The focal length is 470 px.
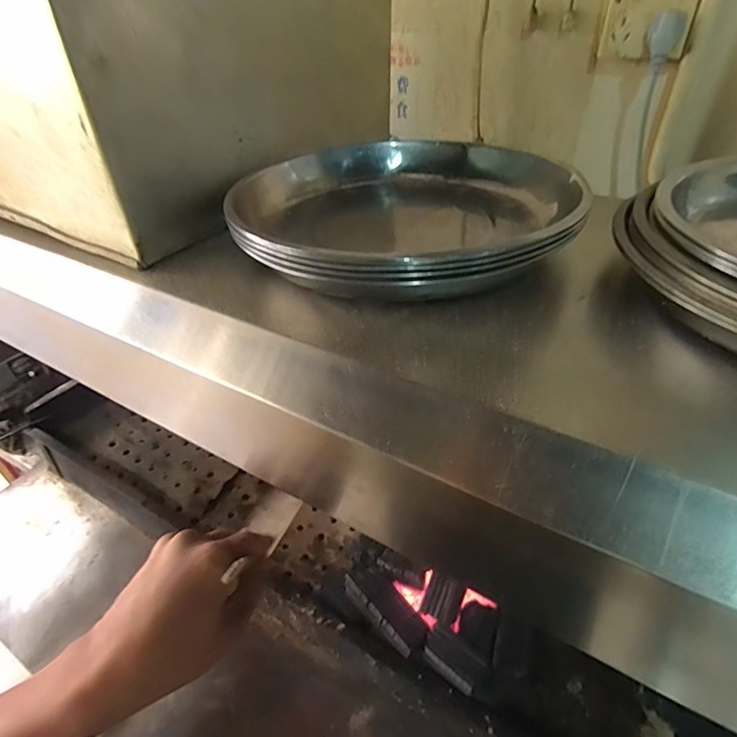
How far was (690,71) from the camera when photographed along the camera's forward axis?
1.686 feet

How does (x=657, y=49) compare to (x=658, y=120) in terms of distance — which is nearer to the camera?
(x=657, y=49)

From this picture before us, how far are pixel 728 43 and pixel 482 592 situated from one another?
68.2 cm

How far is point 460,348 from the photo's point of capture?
227mm

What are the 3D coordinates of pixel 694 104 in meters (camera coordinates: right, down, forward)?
(0.373, -0.301, 0.533)

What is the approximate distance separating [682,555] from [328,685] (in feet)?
2.142

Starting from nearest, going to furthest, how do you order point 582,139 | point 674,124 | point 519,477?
point 519,477
point 674,124
point 582,139

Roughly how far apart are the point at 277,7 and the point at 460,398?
0.980 feet

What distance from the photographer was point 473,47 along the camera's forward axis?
0.619 metres

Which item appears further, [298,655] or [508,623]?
[298,655]

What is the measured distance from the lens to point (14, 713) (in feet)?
0.901

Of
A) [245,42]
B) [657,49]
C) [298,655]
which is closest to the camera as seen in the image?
[245,42]

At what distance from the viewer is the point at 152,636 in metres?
0.287

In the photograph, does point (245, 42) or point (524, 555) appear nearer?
point (245, 42)

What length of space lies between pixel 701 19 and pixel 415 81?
1.135ft

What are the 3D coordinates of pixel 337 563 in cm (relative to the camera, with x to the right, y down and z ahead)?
(-4.8, 29.9, 71.4)

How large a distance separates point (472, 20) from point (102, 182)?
56.2 cm

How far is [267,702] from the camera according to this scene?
0.654 metres

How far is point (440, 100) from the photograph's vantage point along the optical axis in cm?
68.2

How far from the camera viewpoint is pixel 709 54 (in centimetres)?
50.5

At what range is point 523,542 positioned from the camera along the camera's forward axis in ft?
1.992

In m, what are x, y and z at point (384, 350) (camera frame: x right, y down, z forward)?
(0.008, -0.009, 0.228)

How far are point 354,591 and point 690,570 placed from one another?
0.503 meters
